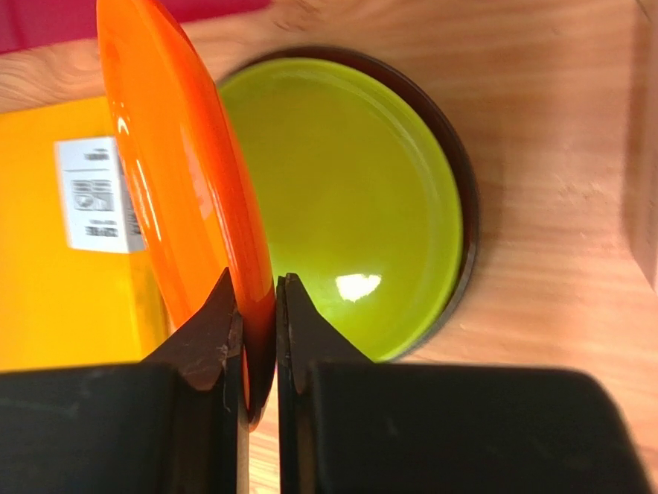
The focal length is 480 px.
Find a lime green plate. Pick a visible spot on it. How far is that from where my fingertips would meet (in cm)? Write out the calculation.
Where the fingertips would meet: pixel (264, 279), depth ≈ 14.9 cm
Lime green plate: pixel (345, 192), depth ≈ 21.8 cm
Ahead = object depth - fingertip depth = 21.8 - 14.9 = 6.9 cm
Right of the fingertips ≈ 3.6 cm
Down from the fingertips ≈ -3.1 cm
Distance = sqrt(ahead^2 + right^2 + down^2) = sqrt(6.9^2 + 3.6^2 + (-3.1)^2) = 8.4 cm
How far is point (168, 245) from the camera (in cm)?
20.8
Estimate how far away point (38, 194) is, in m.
0.337
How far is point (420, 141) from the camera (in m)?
0.190
